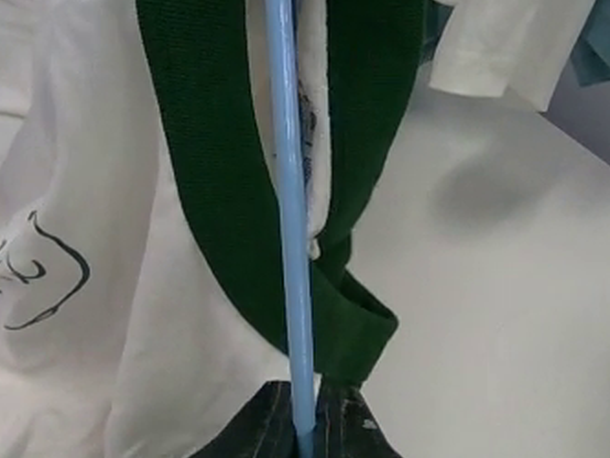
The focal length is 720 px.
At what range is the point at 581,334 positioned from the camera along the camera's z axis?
0.51 metres

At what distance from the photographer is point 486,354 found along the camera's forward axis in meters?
0.47

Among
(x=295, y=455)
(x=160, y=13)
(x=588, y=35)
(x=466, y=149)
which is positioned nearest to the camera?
(x=295, y=455)

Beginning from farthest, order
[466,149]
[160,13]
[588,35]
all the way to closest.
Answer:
[466,149] → [588,35] → [160,13]

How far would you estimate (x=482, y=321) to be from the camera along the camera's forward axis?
49.4 cm

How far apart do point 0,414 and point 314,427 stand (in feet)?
0.79

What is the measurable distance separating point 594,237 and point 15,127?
453mm

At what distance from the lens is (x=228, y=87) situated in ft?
0.48

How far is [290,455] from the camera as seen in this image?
0.11m

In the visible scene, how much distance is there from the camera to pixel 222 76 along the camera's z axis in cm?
14.5

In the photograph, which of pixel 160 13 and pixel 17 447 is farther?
pixel 17 447

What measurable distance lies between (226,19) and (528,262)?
1.492 ft

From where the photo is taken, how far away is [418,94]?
656 mm

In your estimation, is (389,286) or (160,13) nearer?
(160,13)

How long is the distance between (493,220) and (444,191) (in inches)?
1.80

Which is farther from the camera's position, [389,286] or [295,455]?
[389,286]

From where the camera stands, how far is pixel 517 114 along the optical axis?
687 millimetres

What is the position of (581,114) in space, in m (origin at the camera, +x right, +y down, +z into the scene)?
(0.282, -0.116, 0.734)

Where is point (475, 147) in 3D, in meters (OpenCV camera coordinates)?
(0.148, -0.070, 0.629)

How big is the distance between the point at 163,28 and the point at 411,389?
1.115 ft

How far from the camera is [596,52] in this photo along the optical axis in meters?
0.51

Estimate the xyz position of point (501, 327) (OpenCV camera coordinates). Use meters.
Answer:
(0.139, 0.069, 0.497)
